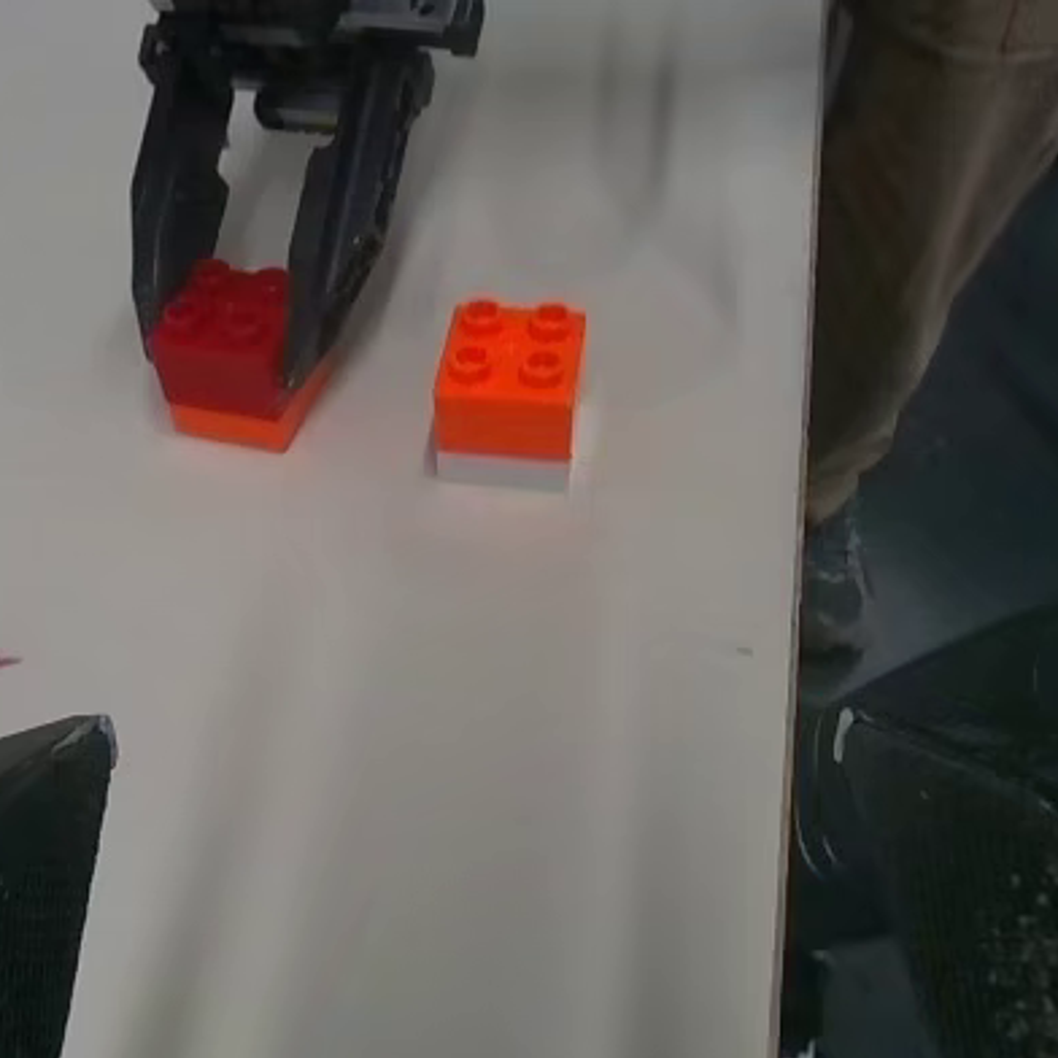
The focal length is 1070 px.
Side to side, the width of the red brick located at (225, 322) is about 30 millimetres.
